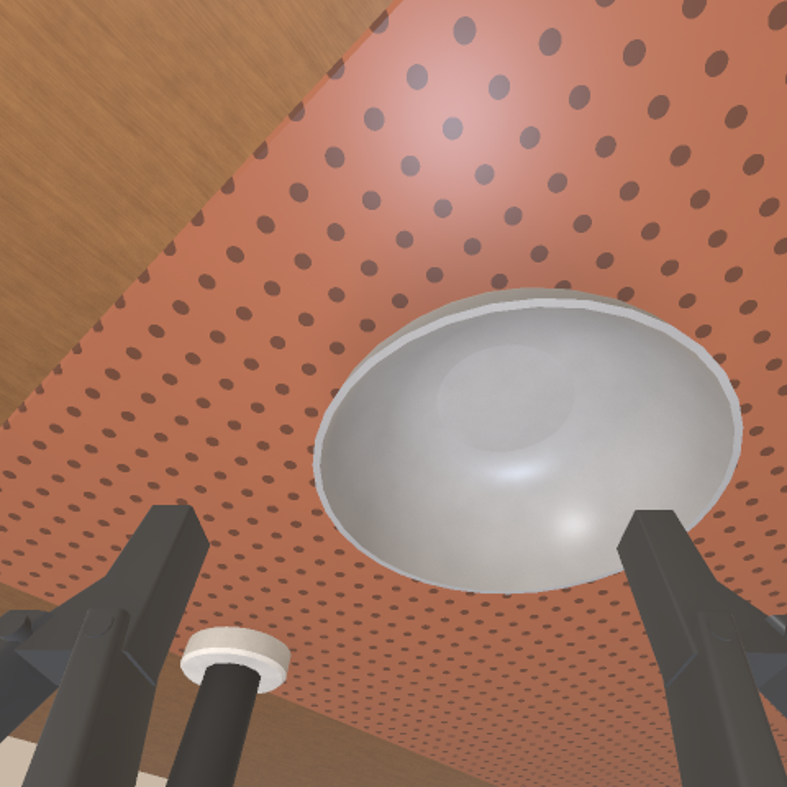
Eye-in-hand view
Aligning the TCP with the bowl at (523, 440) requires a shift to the right.
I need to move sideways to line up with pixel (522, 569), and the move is 0.055 metres right.
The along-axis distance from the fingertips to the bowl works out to 0.119 metres.
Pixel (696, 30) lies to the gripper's right.
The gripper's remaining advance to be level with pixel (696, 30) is 0.127 metres.
